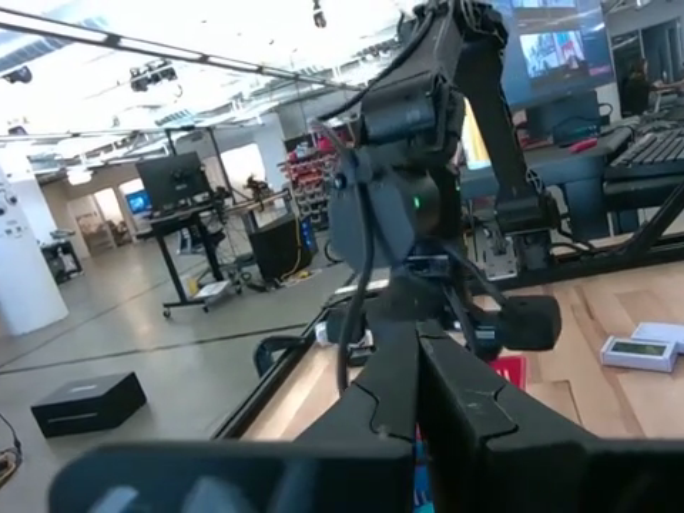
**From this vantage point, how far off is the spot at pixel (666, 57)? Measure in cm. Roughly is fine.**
376 cm or so.

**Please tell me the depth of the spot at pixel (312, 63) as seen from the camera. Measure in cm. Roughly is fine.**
It's about 491 cm away.

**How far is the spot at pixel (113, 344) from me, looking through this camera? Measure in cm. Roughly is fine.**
I'd say 411 cm.

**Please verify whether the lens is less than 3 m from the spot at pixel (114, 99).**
no

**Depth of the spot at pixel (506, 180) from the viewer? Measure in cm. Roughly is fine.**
Maybe 64 cm.

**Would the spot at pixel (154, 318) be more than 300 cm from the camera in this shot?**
yes

